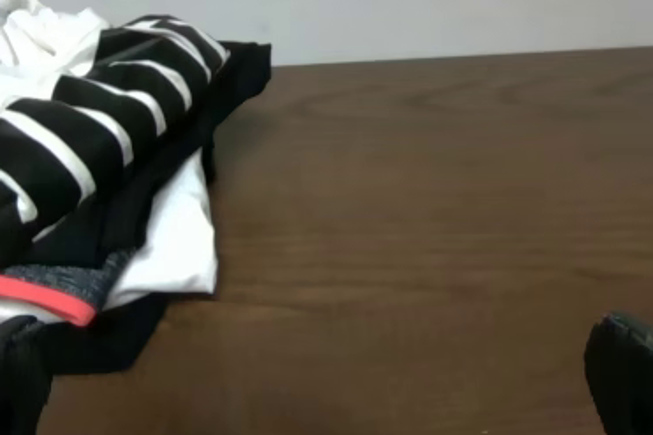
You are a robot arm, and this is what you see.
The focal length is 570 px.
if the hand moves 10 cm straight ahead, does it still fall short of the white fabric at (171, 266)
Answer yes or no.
Yes.
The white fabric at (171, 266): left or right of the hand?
left
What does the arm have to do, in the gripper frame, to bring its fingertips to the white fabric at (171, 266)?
8.0 cm to the left, then 11.9 cm down, then 17.1 cm forward.
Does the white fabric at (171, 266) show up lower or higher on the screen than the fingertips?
Higher.
